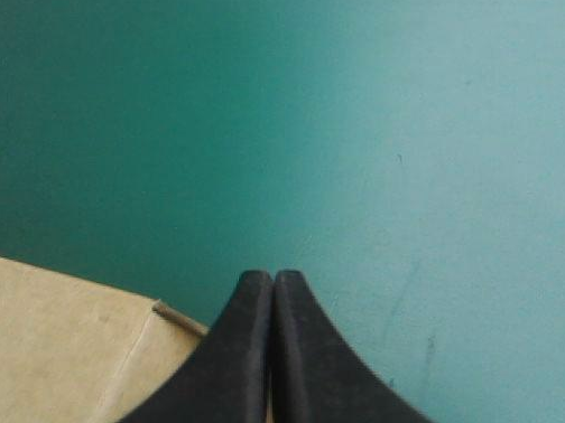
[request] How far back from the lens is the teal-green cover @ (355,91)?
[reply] 0.482m
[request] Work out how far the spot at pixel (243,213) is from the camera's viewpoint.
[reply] 0.465m
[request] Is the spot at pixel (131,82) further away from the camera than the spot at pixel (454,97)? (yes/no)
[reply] yes
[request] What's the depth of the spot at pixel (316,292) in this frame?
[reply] 0.428m
